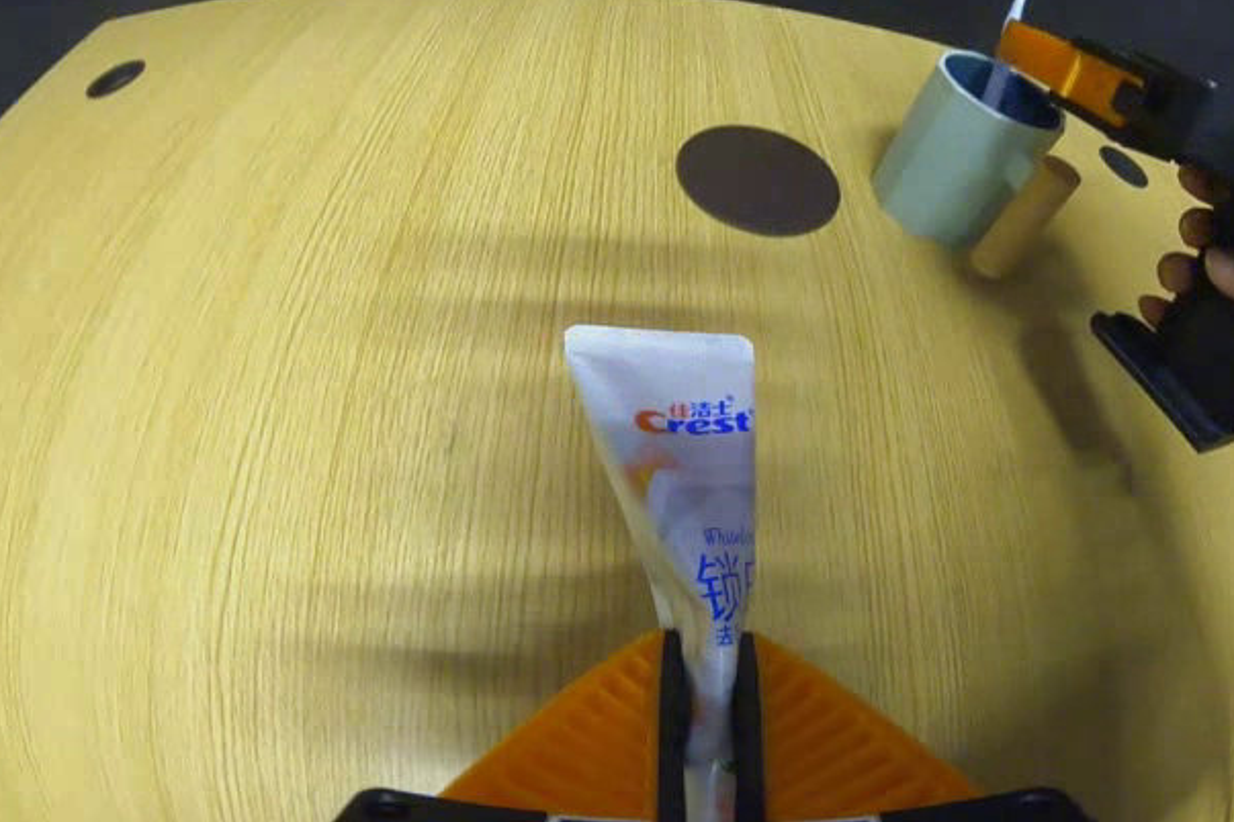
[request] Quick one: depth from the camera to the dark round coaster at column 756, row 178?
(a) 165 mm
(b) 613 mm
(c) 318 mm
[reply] c
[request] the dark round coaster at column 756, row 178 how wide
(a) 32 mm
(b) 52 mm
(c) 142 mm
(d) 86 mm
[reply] d
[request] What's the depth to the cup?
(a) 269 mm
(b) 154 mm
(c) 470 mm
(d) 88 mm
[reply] a
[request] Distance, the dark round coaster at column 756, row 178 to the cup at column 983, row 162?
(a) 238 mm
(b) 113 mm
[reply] b
